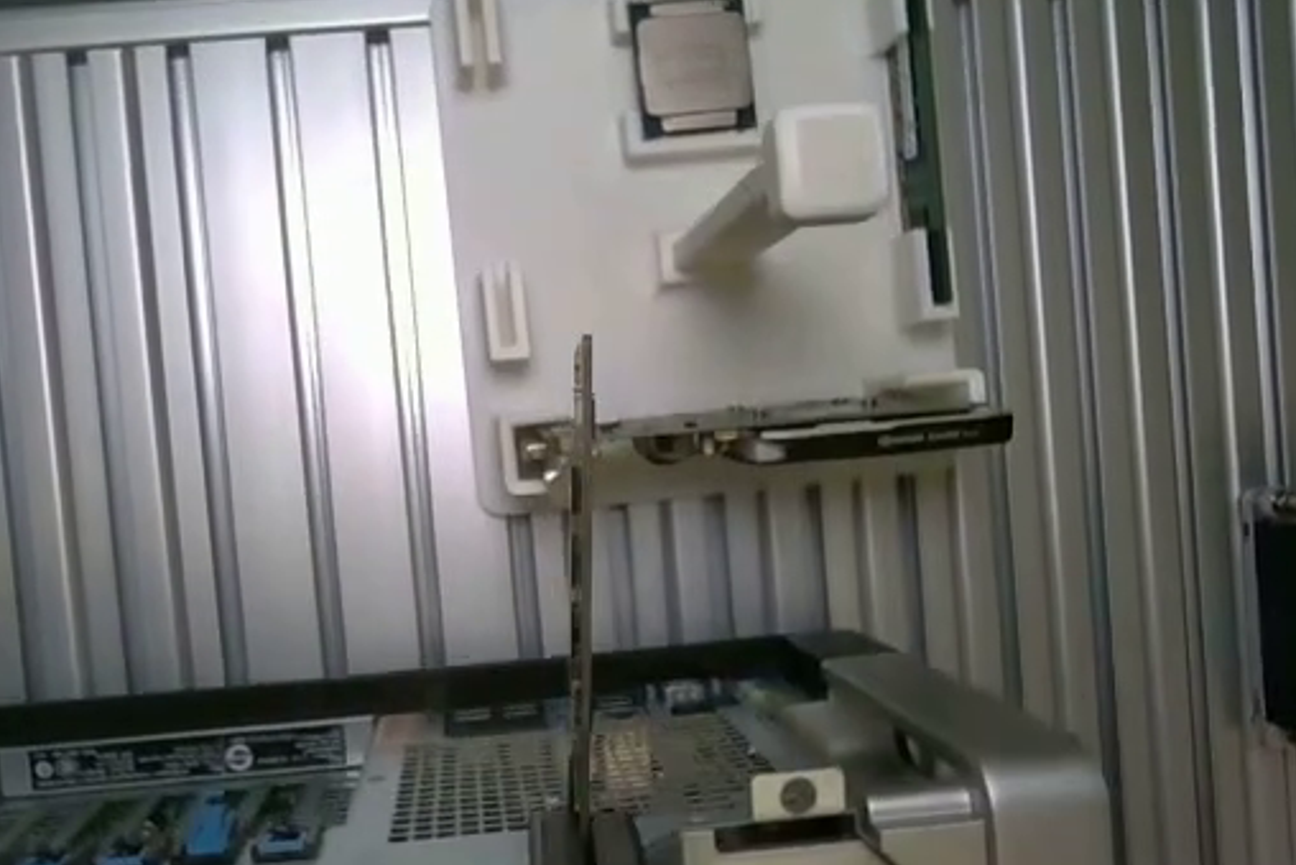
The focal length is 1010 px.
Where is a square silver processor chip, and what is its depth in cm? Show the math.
Location: (695, 65)
Edges: (687, 1), (699, 130)
Apparent size = √((699 − 687)² + (130 − 1)²) = 130 px
True size ≈ 5.0 cm
Distance = focal length × true size / apparent size = 1010 × 5.0 / 130 = 38.8 cm
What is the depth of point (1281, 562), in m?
0.393
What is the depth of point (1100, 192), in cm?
41.5
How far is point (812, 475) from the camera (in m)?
0.410
